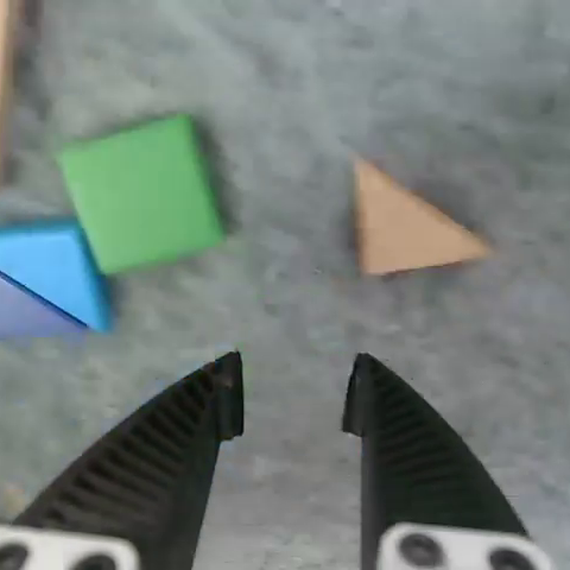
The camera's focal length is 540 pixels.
Tell me the width of the green square in the real world.
=> 0.036 m.
Tell me how far into the scene the blue triangle seen at (46,255) sits, measured from the camera.
=> 0.150 m.
